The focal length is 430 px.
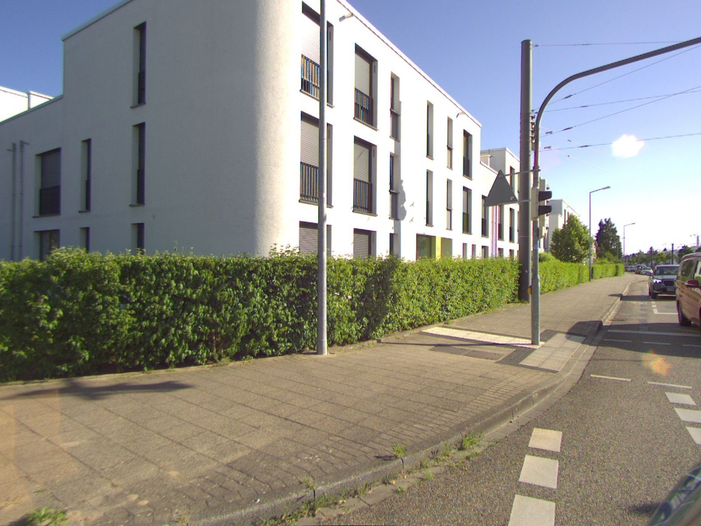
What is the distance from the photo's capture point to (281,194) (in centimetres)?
1100

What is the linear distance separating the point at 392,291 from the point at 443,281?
2.59m

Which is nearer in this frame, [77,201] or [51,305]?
[51,305]

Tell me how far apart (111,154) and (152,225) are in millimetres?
3181

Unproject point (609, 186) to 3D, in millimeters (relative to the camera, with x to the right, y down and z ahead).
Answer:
(24306, -6952, 40668)

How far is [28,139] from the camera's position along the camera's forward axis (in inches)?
673

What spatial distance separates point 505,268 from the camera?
15186 mm

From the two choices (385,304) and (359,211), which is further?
(359,211)

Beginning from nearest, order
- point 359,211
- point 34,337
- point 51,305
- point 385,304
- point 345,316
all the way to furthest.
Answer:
point 51,305 → point 34,337 → point 345,316 → point 385,304 → point 359,211

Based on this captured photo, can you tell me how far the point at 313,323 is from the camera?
271 inches

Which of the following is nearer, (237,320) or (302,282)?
(237,320)

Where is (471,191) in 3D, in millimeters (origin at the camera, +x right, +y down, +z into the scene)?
(6527, -3693, 23371)

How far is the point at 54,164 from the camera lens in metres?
16.3

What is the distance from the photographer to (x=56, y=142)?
51.6ft

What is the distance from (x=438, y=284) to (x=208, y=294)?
6.18 m

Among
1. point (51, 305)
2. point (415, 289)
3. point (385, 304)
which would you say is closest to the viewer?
point (51, 305)

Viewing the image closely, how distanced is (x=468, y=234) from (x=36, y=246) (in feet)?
63.2

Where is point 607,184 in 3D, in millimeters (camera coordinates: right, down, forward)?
(23991, -7015, 40421)

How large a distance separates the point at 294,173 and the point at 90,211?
7.75m

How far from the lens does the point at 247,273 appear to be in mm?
6201

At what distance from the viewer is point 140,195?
13045mm

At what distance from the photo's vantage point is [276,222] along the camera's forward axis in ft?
35.9

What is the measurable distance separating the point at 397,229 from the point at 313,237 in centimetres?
476
